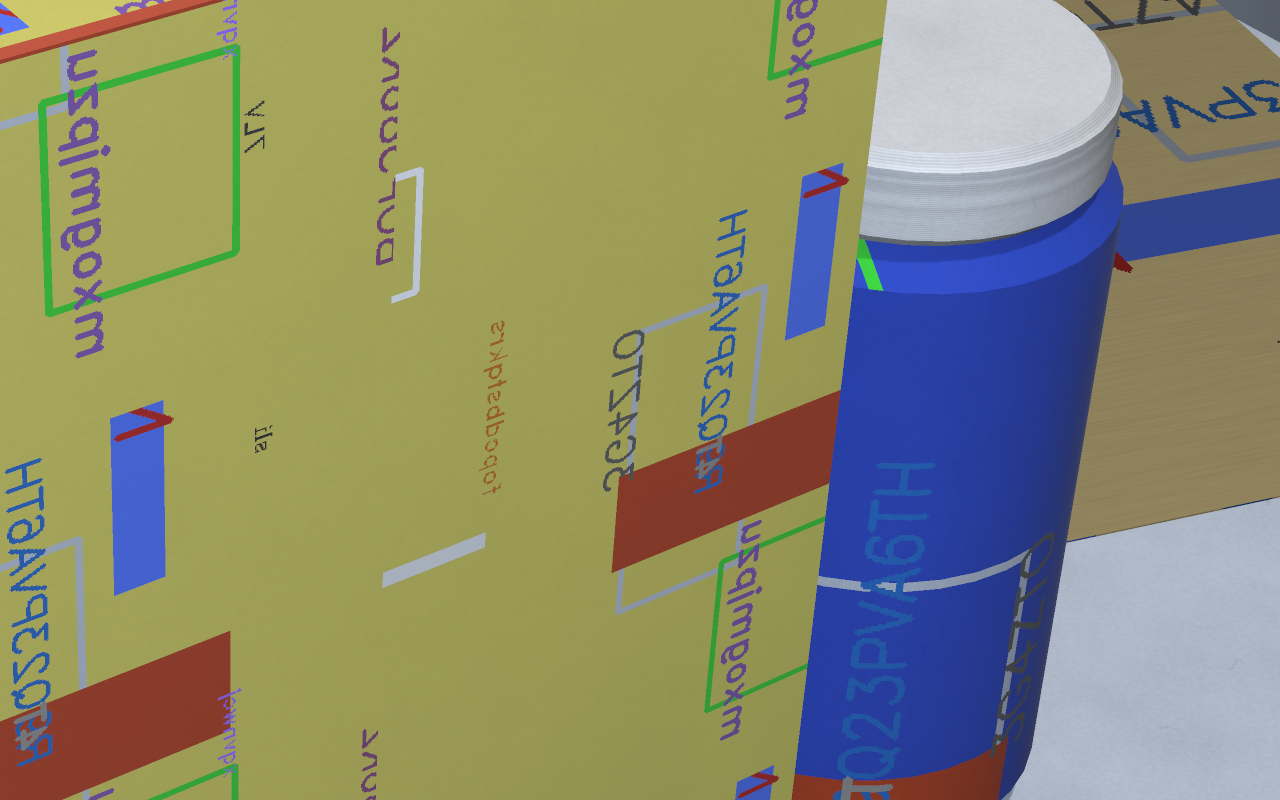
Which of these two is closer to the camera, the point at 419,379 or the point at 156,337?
the point at 156,337

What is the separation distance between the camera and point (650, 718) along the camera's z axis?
455 millimetres

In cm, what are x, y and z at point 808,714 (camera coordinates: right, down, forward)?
(2.6, 4.8, 53.3)

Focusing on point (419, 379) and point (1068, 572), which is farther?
point (1068, 572)

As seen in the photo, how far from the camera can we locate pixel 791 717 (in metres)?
0.475

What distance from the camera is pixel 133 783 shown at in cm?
40.0

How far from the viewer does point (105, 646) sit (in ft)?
1.267

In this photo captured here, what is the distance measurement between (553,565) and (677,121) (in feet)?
0.196

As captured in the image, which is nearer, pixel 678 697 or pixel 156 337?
pixel 156 337

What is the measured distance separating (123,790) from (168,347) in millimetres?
59

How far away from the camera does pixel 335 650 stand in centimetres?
41.0

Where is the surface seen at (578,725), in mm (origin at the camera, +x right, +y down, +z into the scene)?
(-8, 41, 446)

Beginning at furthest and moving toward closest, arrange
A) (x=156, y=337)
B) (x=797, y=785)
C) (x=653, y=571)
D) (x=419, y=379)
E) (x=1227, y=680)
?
(x=1227, y=680) → (x=797, y=785) → (x=653, y=571) → (x=419, y=379) → (x=156, y=337)

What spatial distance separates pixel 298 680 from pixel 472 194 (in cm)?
6.3

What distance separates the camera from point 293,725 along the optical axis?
41.2 centimetres

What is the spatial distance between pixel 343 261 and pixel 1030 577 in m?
0.182

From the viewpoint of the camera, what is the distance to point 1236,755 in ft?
1.910

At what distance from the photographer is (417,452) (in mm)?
402

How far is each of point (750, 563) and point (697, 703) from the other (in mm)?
21

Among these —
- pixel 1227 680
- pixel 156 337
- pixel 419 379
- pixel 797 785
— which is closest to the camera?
pixel 156 337

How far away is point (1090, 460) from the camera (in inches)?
25.57

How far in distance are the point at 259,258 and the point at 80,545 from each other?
37 millimetres

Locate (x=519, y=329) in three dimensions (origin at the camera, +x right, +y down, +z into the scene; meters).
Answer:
(-0.014, -0.008, 0.403)
